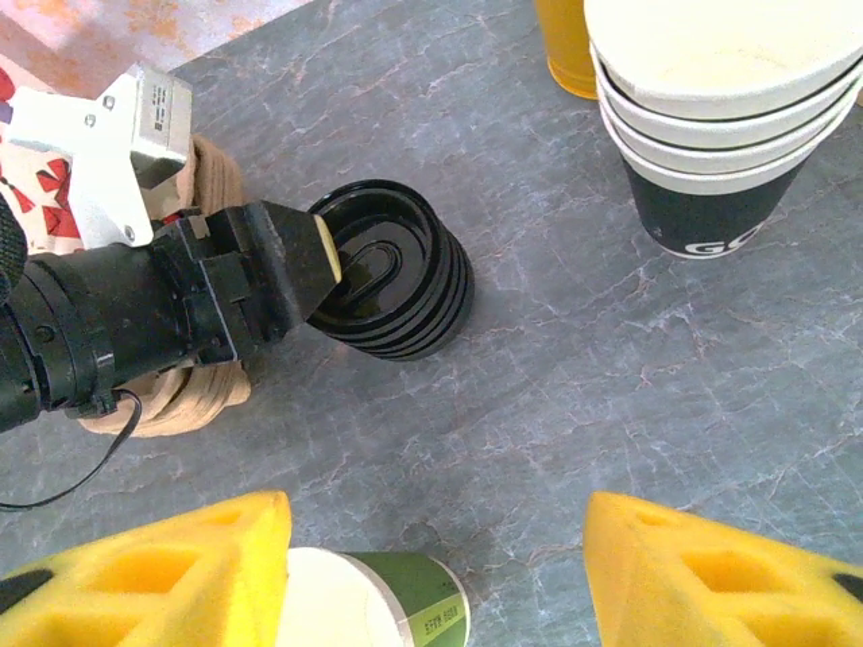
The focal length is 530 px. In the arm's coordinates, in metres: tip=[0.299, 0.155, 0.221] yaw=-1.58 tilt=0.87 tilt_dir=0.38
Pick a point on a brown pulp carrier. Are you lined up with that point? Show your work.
Brown pulp carrier: at (177, 391)
Spot straight below the gripper: (602, 506)
Offset right in the picture ~ -0.227 m
Offset up in the picture ~ 0.065 m
Picture right, in the arm's axes = (cos(yaw), sin(yaw)) = (cos(-1.58), sin(-1.58)) = (-0.009, -1.000)
Picture up, in the arm's axes = (-sin(yaw), cos(yaw)) = (1.000, -0.009)
Move = offset right * picture right + offset up * picture up = -0.227 * (-0.009, -1.000) + 0.065 * (1.000, -0.009) = (0.067, 0.226) m
Target = tip + move = (0.299, 0.155) + (0.067, 0.226) = (0.366, 0.381) m
Length of the move = sqrt(0.067**2 + 0.226**2) = 0.236 m
Lined up (within 0.02 m)? 0.236 >= 0.02, so no
